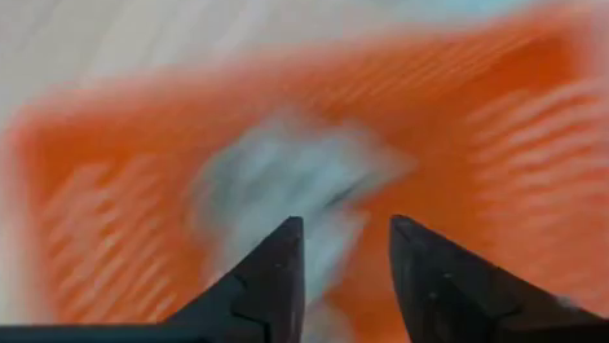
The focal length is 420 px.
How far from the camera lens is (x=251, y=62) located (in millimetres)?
157

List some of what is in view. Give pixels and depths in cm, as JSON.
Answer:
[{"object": "tray", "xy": [120, 203], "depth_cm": 15.6}]

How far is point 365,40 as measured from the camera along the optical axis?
157 millimetres

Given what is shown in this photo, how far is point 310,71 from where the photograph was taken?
0.518 feet

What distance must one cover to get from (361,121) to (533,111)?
67 millimetres

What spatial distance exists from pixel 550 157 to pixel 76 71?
0.184m

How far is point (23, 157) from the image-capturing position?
156 mm

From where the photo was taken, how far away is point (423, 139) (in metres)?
0.162

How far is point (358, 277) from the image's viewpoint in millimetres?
164

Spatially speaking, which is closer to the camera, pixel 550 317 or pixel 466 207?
pixel 550 317

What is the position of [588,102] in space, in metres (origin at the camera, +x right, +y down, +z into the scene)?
(0.111, -0.027, 0.162)

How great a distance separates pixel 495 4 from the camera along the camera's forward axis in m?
0.158

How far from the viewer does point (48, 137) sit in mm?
156

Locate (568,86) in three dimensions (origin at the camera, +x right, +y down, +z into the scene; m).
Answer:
(0.103, -0.033, 0.161)

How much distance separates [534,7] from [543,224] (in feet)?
0.278

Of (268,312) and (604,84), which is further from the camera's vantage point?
(604,84)

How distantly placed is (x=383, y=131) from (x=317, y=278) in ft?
0.203
